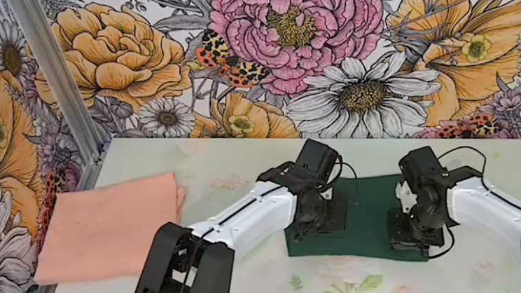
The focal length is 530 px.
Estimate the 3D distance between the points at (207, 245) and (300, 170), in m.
0.268
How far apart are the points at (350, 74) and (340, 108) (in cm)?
9.7
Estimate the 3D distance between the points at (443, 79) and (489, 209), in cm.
52.4
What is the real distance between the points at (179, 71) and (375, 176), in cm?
47.2
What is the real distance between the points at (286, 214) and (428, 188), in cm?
22.0
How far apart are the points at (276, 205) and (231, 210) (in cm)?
6.8
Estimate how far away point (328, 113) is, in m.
1.214
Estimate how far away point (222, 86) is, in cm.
115.4
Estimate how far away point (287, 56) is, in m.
1.093
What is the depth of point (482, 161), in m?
0.816
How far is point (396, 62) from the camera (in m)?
1.110
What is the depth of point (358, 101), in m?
1.190
